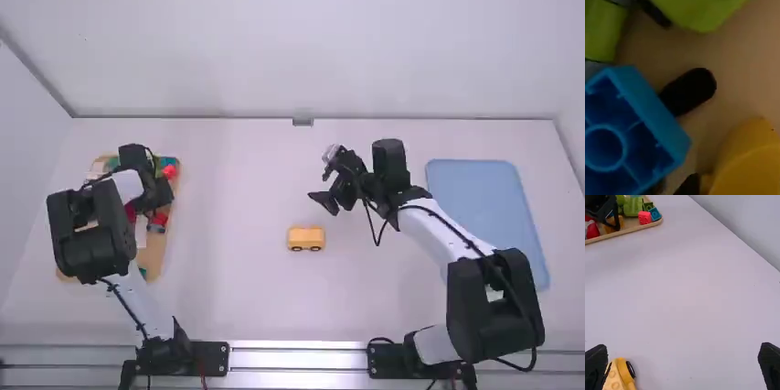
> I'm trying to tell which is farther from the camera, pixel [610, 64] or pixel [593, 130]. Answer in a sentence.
Pixel [610, 64] is the more distant one.
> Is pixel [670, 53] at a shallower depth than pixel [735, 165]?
No
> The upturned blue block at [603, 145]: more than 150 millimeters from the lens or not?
No
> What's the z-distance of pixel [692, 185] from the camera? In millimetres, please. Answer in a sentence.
It's about 85 millimeters away.
